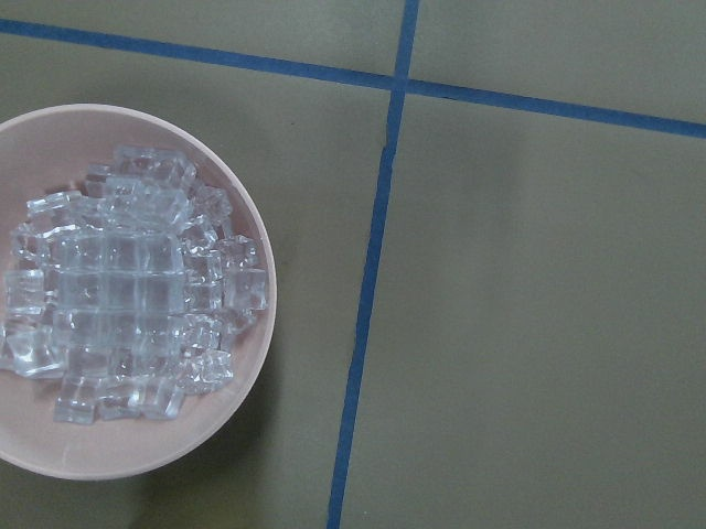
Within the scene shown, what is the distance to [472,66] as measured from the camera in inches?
14.46

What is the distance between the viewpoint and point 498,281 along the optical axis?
0.371 metres

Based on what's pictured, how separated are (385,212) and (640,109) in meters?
0.199

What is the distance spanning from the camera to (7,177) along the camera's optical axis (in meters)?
0.296

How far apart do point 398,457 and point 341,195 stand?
0.644 ft

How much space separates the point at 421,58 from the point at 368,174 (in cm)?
9.1

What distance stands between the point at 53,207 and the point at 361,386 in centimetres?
23.4

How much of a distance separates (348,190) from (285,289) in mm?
85

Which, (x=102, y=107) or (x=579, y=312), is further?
(x=579, y=312)

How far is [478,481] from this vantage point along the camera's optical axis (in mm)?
375

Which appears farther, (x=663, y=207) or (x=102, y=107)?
(x=663, y=207)

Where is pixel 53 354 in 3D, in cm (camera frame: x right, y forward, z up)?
(-18.2, 30.7, -5.5)

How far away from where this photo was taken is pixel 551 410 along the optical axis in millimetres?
374

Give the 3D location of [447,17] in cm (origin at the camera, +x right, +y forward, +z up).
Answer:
(6.7, 36.6, 17.7)

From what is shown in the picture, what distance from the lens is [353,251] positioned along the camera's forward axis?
37.0cm

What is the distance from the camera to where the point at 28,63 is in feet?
1.193

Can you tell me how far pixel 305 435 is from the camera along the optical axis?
373mm

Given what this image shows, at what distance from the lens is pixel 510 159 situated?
1.211ft

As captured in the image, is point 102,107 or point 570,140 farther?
point 570,140

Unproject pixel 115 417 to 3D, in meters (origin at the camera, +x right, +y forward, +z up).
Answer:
(-0.148, 0.316, -0.096)

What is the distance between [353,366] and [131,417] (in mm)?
150
